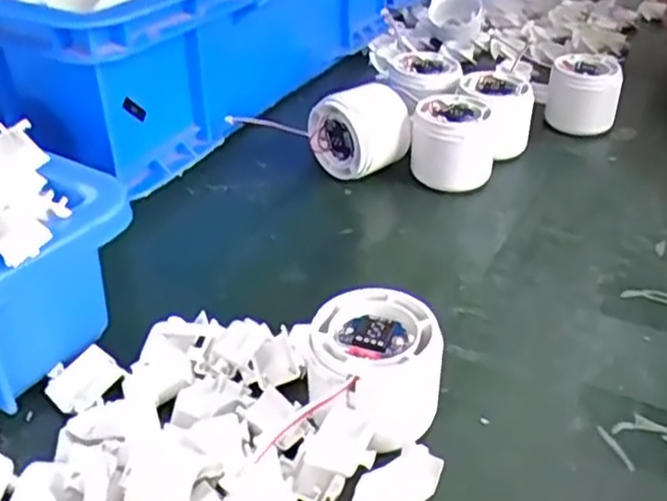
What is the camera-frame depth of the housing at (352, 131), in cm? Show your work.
Opposite edges: (307, 130), (411, 130)
True size parallel to the image plane ≈ 7.3 cm
Size in pixels = 411 - 307 = 104 px
Focal length ≈ 730 px
Distance from the camera = focal length * true size / size in pixels = 730 * 7.3 / 104 = 51.2 cm
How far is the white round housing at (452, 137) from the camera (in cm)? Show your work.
Opposite edges: (452, 93), (452, 193)
True size parallel to the image plane ≈ 7.1 cm
Size in pixels = 193 - 93 = 100 px
Distance from the camera = focal length * true size / size in pixels = 730 * 7.1 / 100 = 51.8 cm
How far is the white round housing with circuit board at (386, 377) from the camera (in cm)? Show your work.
Opposite edges: (379, 287), (379, 437)
True size parallel to the image plane ≈ 6.7 cm
Size in pixels = 437 - 287 = 150 px
Distance from the camera = focal length * true size / size in pixels = 730 * 6.7 / 150 = 32.6 cm
